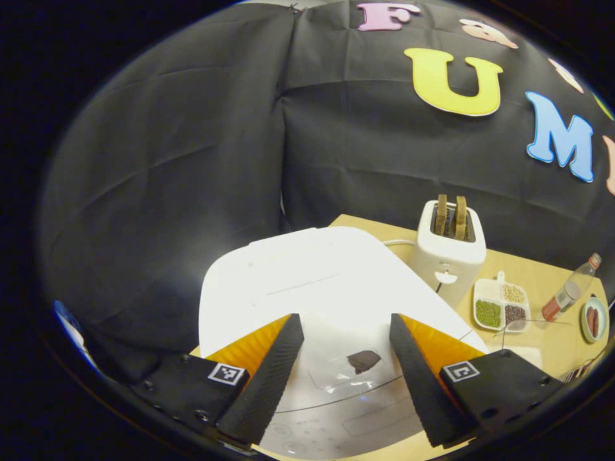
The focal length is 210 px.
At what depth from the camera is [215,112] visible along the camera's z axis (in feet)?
1.804

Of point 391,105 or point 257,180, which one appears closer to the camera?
point 391,105

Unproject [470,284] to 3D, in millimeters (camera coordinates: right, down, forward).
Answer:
(323, 126, 301)

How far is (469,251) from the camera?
28.0 cm

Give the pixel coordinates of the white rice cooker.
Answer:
(315, 281)

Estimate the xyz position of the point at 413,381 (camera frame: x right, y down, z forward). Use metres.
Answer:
(0.052, 0.093, 0.069)

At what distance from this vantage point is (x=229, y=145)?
644mm

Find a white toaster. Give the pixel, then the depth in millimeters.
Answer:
(450,246), 302 millimeters

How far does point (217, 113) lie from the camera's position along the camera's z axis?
0.557 meters

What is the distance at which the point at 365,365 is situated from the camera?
0.389 ft

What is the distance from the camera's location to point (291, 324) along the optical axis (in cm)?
13.6

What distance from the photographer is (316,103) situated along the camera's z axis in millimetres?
651

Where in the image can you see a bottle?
[564,298]

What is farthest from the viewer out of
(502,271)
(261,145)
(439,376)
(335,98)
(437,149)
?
(261,145)

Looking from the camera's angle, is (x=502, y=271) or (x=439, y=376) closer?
(x=439, y=376)

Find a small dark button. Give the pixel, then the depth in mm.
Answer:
[364, 361], 123 mm

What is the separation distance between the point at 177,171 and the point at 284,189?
1.676ft

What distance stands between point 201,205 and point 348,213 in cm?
57.3

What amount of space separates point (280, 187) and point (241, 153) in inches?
10.36

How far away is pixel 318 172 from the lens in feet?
2.625

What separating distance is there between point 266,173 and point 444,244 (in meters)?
0.702
